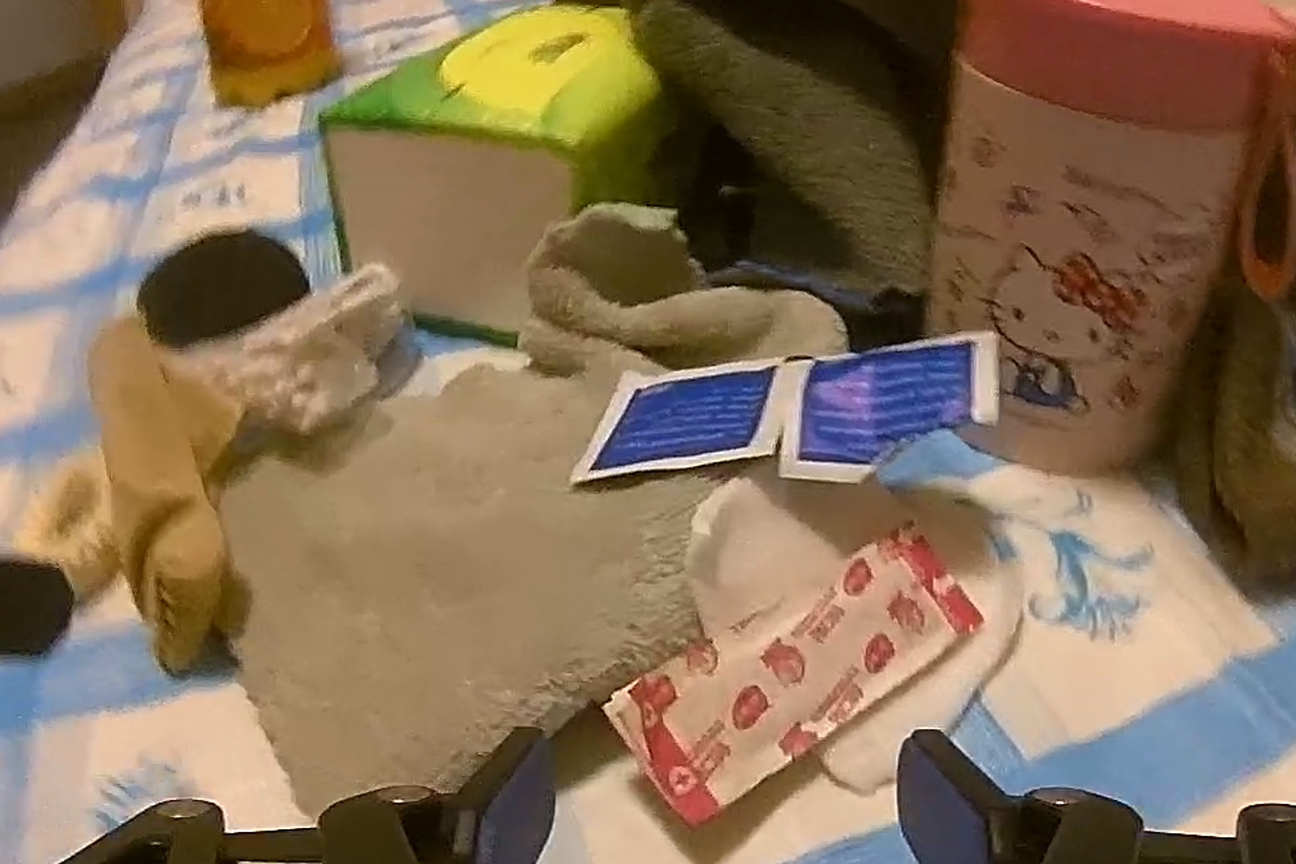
- the red-patterned packet at pixel (760, 693), width
Tell me briefly.
- About 2.9 centimetres across.
- Compute the norm of the vector from the Hello Kitty cup at pixel (1124, 102) to the red-patterned packet at pixel (760, 693). Tell me briefly.
- Straight line: 15.8 centimetres.
- Tell me the distance from the camera to the red-patterned packet at pixel (760, 693). Tell me briefly.
- Looks like 19.9 centimetres.
